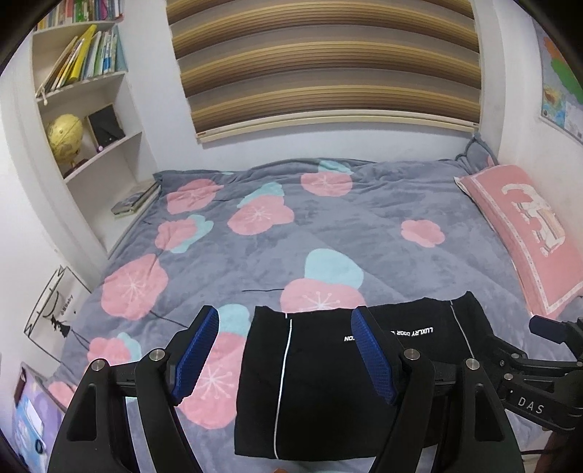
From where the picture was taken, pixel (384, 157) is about 937 millimetres away.
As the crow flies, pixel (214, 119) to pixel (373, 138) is 731 millimetres.
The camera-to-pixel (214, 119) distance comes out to 894 millimetres.
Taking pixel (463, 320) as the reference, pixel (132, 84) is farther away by 377 millimetres.
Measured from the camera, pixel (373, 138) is 882 millimetres away.
